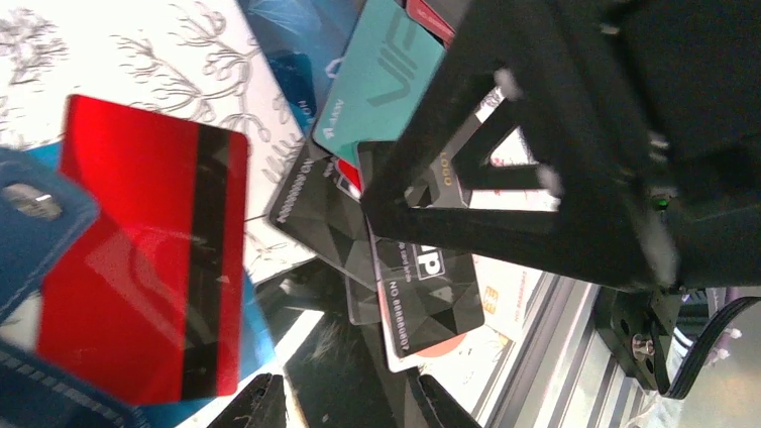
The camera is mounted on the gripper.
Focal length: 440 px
Input: With the card holder near (29, 214) as reference, answer right or left: where is the black card near (314, 211) in the image?
Output: right
Input: Is the red card near (142, 287) a place that the teal card near (392, 58) reaches by moving closer to the camera or farther from the camera?
Output: closer
Input: gripper left or right of the red card near (142, 287)?
Output: right
